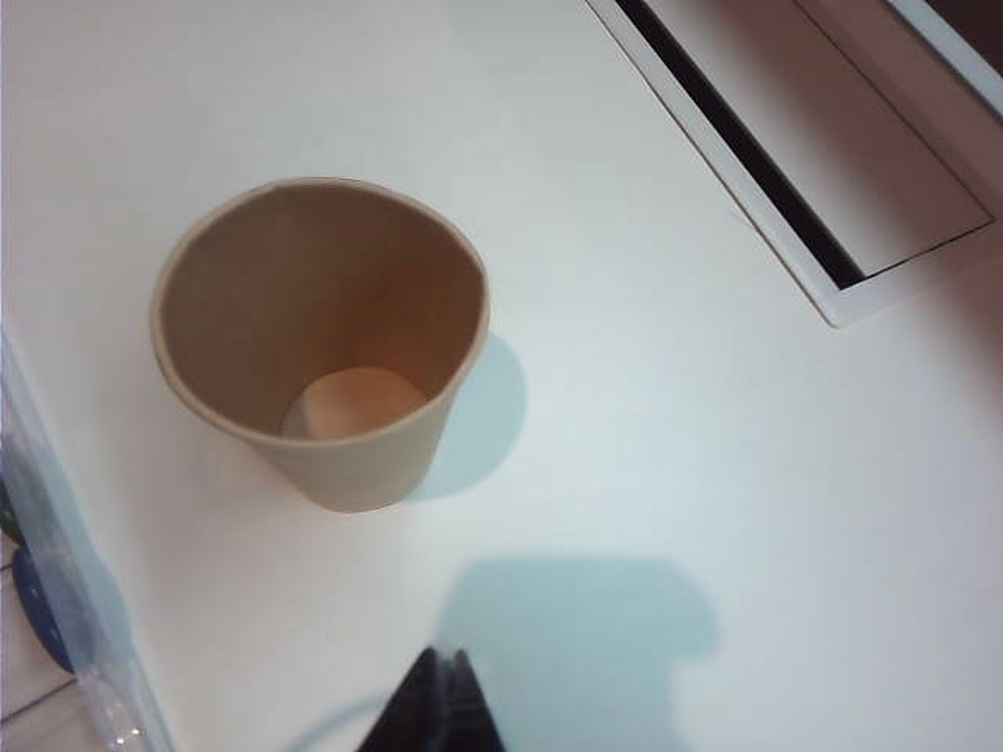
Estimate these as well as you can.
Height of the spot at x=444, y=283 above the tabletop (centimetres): 7
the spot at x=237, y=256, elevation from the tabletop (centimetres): 8
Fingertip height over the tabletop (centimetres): 14
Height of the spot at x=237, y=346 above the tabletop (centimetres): 6
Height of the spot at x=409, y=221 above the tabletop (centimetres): 9
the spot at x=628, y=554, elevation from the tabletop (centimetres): 0
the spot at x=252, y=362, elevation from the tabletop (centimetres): 4
